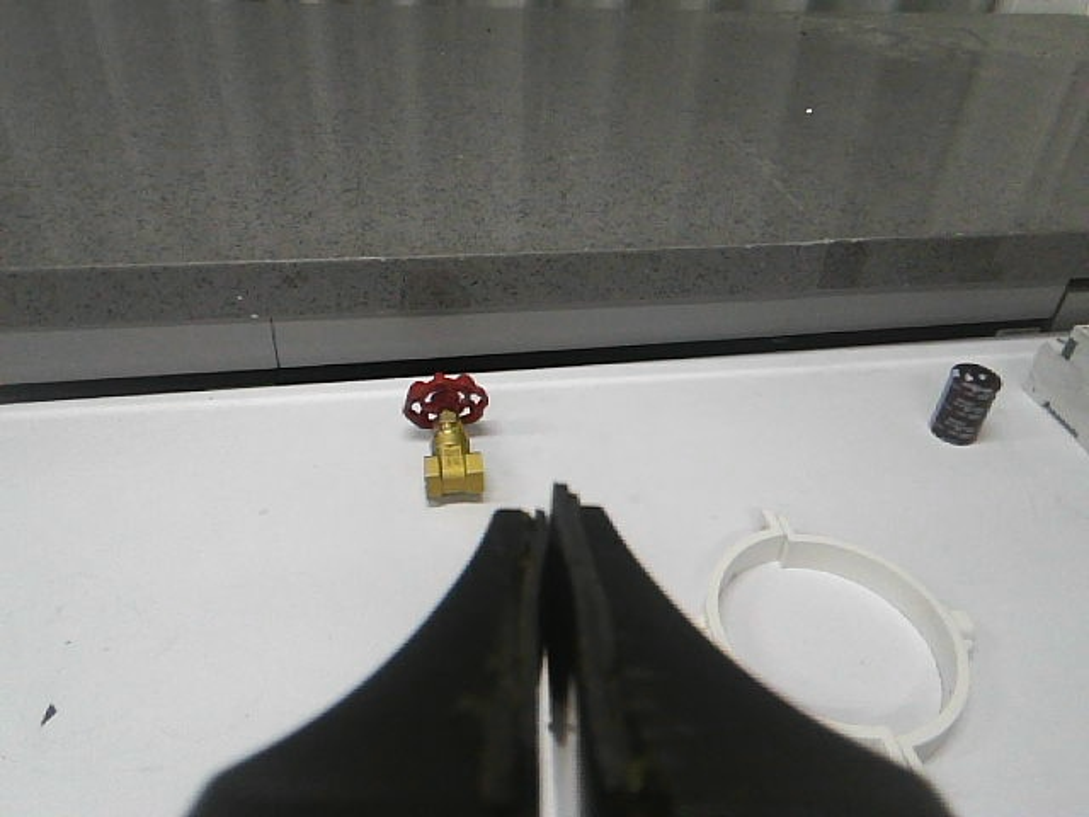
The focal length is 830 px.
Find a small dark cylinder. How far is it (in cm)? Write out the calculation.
Position in the image: (974, 387)
Edge pixels: (946, 441), (981, 367)
Size in the image = √((981 - 946)² + (441 - 367)²) = 82 px
Physical size ≈ 5.2 cm
Depth = focal length · physical size / size in the image = 830 · 5.2 / 82 = 52.6 cm
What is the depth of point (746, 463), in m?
0.516
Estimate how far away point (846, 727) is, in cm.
37.5
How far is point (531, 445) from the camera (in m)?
0.523
